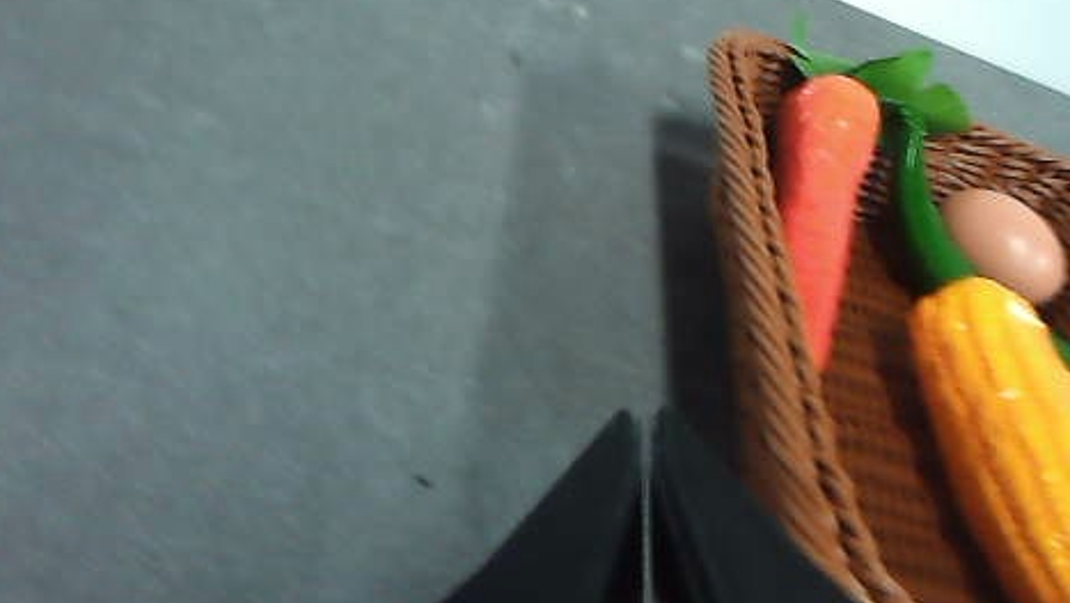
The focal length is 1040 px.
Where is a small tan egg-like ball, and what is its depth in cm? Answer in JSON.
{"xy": [1013, 248], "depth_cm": 42.6}
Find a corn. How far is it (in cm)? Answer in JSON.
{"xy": [1055, 512], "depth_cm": 28.1}
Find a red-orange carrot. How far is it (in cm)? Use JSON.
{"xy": [825, 138], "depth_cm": 39.2}
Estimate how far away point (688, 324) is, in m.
0.369
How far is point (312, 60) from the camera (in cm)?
40.5
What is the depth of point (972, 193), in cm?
45.3
